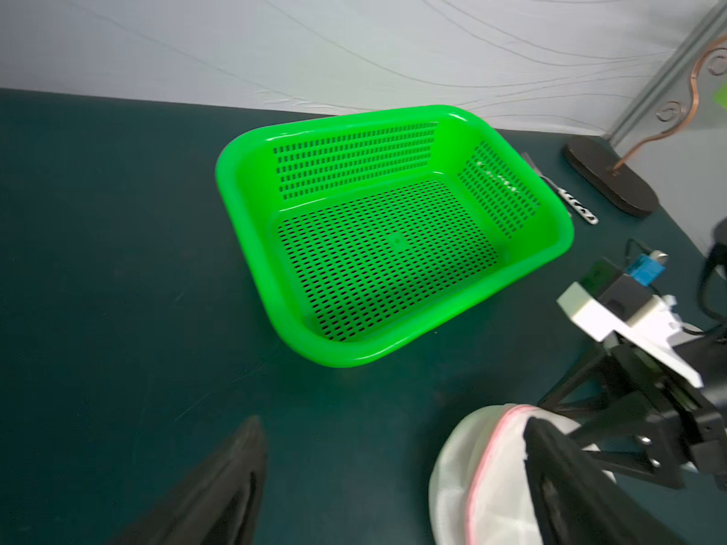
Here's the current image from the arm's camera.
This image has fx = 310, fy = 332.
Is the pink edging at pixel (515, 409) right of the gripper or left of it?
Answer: Right.
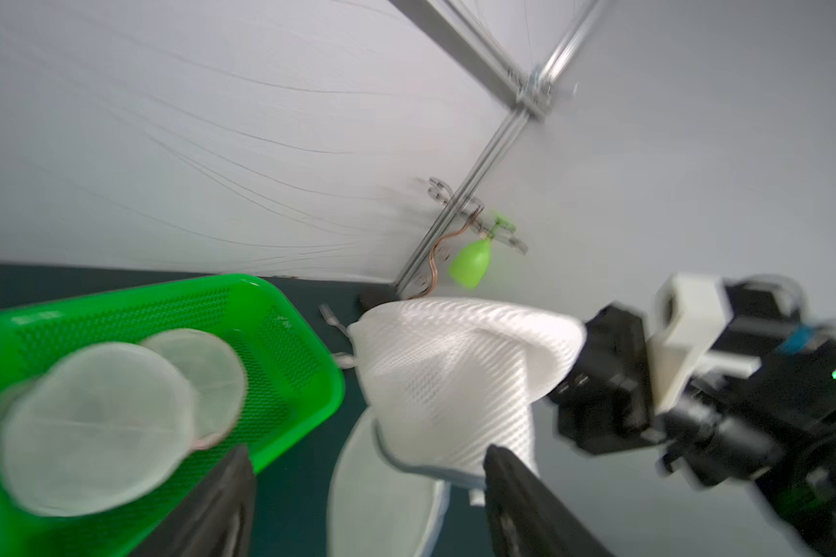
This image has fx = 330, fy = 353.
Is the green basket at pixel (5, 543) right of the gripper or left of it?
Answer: Left.
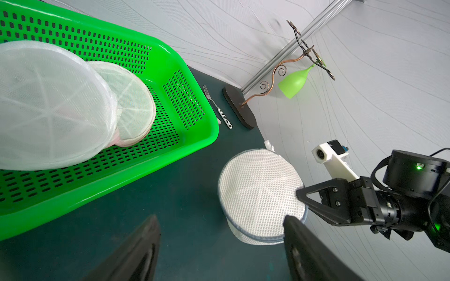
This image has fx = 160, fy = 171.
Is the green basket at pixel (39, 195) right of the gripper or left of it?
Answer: Left.
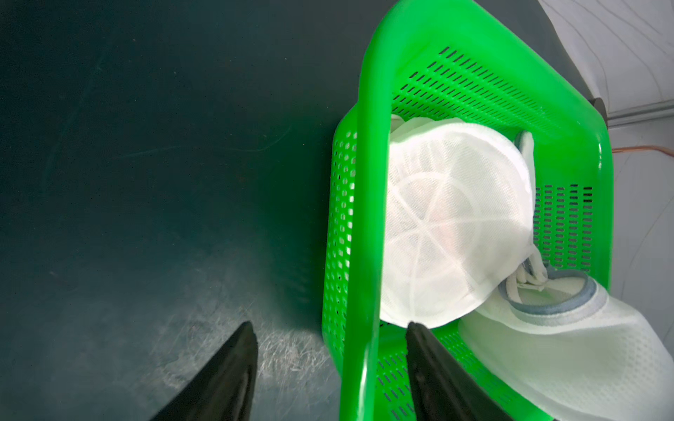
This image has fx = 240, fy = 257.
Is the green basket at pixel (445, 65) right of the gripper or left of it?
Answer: Right.
